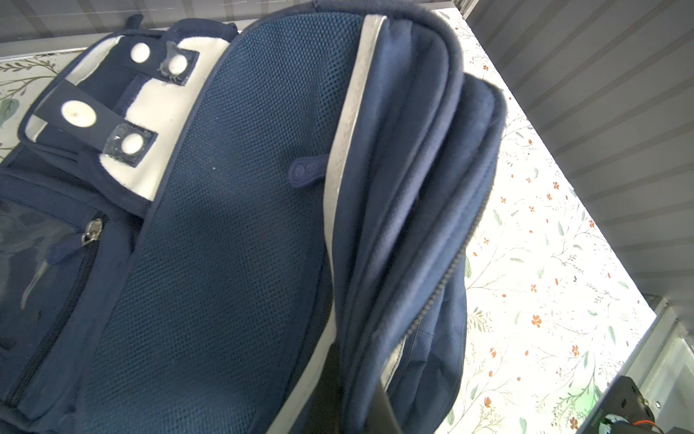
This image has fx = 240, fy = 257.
| depth of the spot at pixel 556,400 (cm) | 35 |
| depth of the spot at pixel 162,197 (cm) | 13 |
| depth of the spot at pixel 63,349 (cm) | 12 |
| depth of the spot at pixel 246,367 (cm) | 11 |
| depth of the spot at pixel 63,253 (cm) | 14 |
| depth of the spot at pixel 468,289 (cm) | 36 |
| measured depth of the spot at pixel 245,71 (cm) | 12 |
